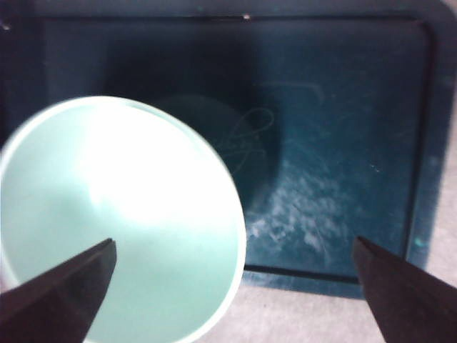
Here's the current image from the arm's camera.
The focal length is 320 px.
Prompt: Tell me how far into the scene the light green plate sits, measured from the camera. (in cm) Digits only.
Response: 17

